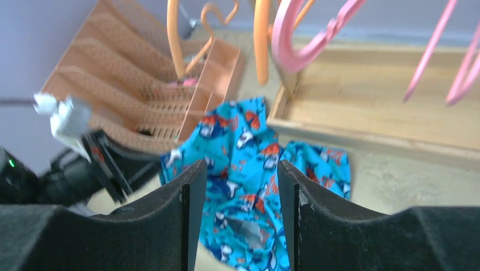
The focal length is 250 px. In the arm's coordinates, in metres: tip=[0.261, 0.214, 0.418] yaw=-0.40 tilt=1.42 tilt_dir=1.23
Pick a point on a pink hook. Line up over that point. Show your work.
Pink hook: pixel (294, 60)
Spot straight below the gripper: (315, 241)
Gap right in the image: about 0.038 m (measured in the arm's xy plane; from this camera angle, the point appears left of the landing spot)
Gap up in the image: about 0.089 m
Image right, in the arm's axes = (cos(yaw), sin(yaw)) = (cos(-0.40), sin(-0.40)) = (0.921, -0.389)
Image up, in the arm's axes = (-sin(yaw), cos(yaw)) = (0.389, 0.921)
Move = gap right * image right + gap up * image up = 0.038 * (0.921, -0.389) + 0.089 * (0.389, 0.921) = (0.070, 0.067) m
Goal = tip + move = (0.261, 0.214) + (0.070, 0.067) = (0.331, 0.281) m
Length of the move = sqrt(0.070^2 + 0.067^2) = 0.097 m
Lined up before the move (within 0.02 m)? 0.097 >= 0.02, so no
